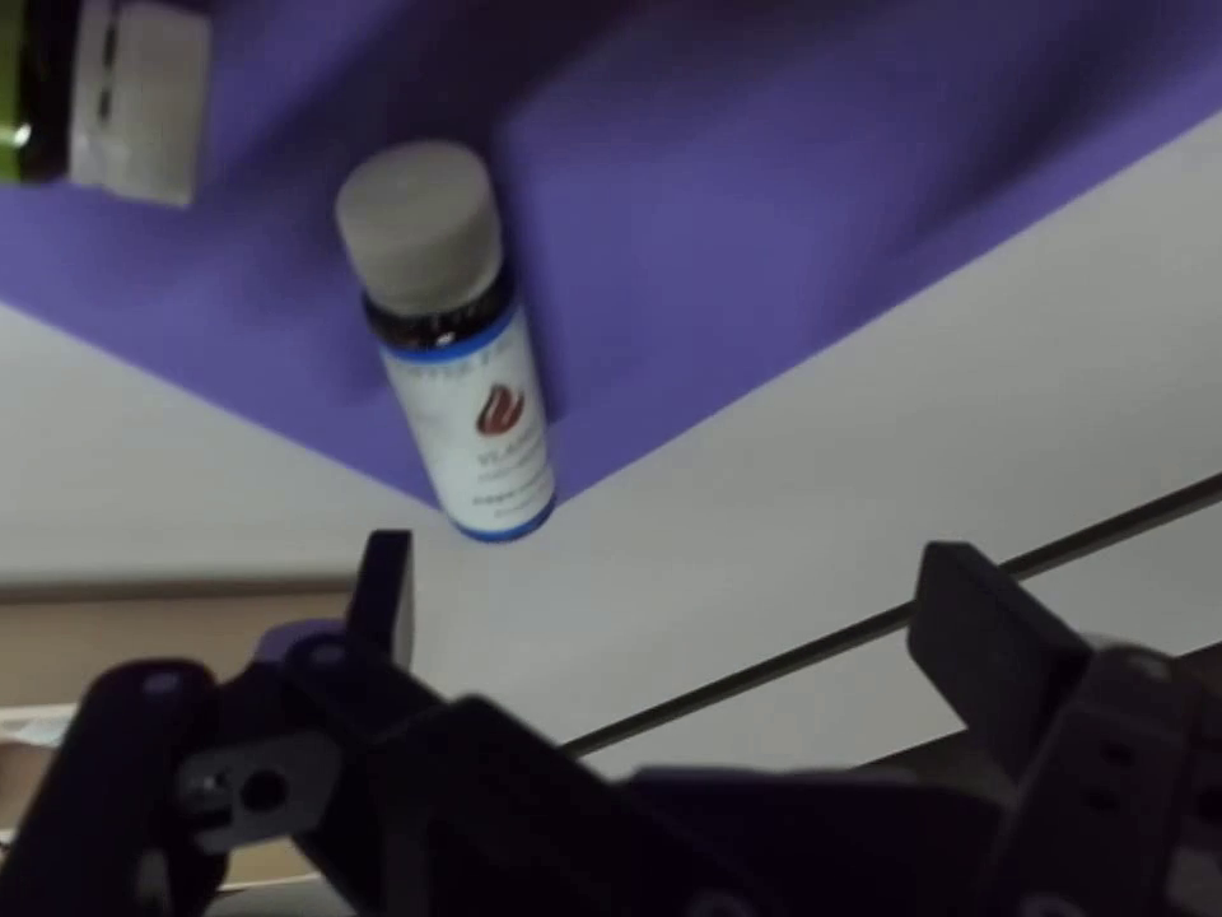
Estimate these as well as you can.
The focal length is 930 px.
Looking at the picture, what's the actual width of the bottle near (418, 220), in mm?
Answer: 24
From this vantage point, how far off is the bottle near (418, 220), in mm?
Answer: 133
